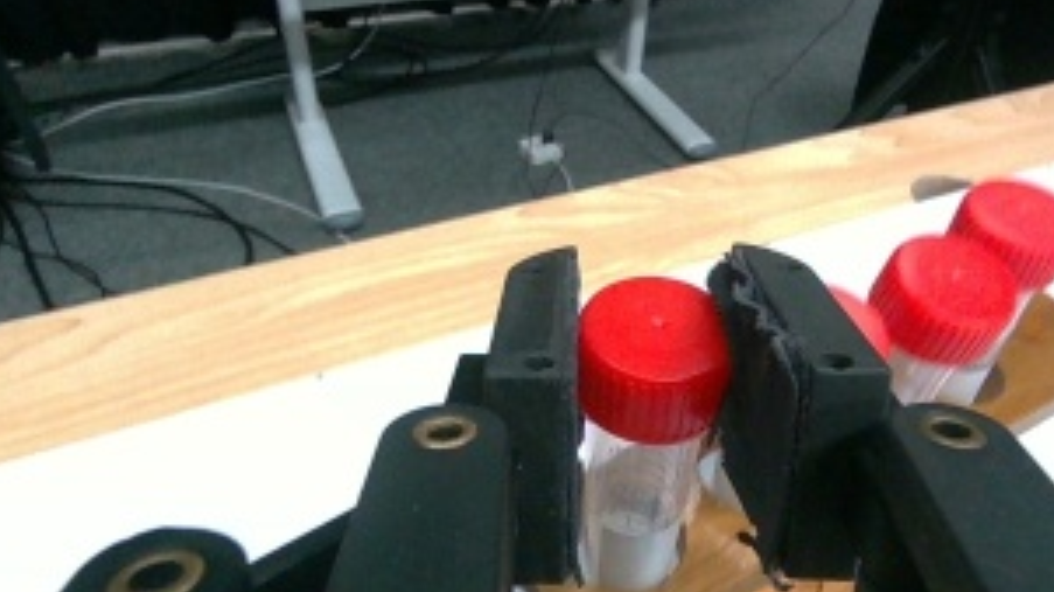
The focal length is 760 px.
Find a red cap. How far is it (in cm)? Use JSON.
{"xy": [656, 355], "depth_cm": 9.0}
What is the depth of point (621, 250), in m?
0.372
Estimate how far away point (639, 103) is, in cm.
173.5
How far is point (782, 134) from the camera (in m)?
1.694
